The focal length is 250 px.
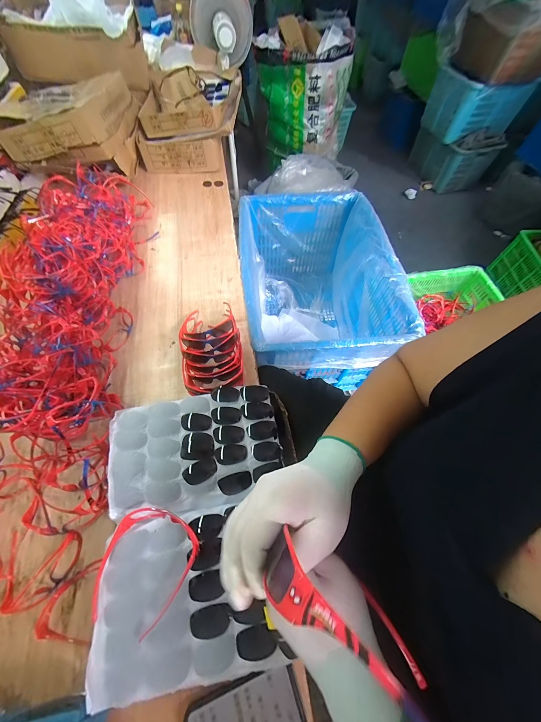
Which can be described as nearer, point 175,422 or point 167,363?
point 175,422

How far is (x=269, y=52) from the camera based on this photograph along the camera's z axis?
149.7 cm

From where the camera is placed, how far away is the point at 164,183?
37.66 inches

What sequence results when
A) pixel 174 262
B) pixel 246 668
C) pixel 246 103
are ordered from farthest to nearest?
pixel 246 103
pixel 174 262
pixel 246 668

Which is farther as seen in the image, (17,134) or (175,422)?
(17,134)

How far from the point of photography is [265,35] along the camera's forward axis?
57.33 inches

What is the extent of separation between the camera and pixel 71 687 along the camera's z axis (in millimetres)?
379

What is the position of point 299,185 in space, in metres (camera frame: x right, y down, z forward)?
(0.208, -1.267, 1.831)

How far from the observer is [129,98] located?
36.15 inches

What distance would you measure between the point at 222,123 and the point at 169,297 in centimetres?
72.3

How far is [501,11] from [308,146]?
1128mm

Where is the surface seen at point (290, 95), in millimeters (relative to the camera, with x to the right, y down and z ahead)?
(131, -1723, 1648)

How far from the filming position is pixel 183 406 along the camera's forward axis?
1.586ft

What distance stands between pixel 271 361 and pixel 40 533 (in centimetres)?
57.9

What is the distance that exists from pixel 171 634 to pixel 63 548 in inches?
10.50

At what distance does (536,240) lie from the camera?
1597mm

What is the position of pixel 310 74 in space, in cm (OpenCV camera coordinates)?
(24.4, -172.5, 152.8)

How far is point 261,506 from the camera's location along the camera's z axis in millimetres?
215

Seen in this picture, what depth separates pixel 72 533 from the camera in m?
0.460

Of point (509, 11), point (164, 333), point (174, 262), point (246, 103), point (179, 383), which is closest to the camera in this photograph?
point (179, 383)

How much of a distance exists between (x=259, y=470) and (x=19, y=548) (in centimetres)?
45.6

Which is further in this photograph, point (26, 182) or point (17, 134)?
point (26, 182)

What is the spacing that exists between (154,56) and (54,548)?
209.1 cm
